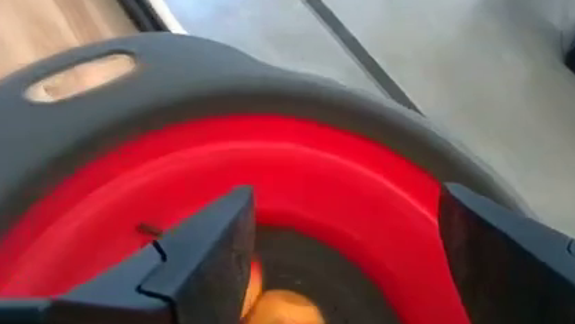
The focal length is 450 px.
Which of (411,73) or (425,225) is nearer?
(425,225)

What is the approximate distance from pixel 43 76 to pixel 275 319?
11.5cm

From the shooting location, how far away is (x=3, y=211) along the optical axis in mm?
119

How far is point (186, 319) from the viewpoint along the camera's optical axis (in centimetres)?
6.8

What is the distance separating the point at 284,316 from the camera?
0.173 meters

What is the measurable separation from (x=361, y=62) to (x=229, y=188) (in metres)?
1.648

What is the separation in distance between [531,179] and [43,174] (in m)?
1.866

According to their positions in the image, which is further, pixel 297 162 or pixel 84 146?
pixel 297 162

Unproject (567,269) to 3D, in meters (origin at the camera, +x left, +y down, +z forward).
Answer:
(-0.040, 0.015, 0.062)

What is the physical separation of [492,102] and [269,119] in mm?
1919

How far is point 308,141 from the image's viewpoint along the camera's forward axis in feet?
0.579

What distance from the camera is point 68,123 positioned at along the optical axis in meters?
0.130

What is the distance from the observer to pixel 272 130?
0.171 metres

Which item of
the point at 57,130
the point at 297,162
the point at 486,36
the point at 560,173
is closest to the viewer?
the point at 57,130

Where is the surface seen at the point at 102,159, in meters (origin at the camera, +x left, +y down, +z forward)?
(0.056, -0.001, 0.141)

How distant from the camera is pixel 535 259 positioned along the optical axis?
0.219ft

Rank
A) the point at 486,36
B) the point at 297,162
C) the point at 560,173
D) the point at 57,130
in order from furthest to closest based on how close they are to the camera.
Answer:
the point at 486,36 → the point at 560,173 → the point at 297,162 → the point at 57,130

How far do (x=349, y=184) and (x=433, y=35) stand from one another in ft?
6.519

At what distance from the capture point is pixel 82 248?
14.9cm

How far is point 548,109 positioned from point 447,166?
2102 mm

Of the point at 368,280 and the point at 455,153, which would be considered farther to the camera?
the point at 368,280

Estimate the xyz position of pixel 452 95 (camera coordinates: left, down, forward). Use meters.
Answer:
(-0.684, -0.273, 1.803)

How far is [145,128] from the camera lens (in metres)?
0.146
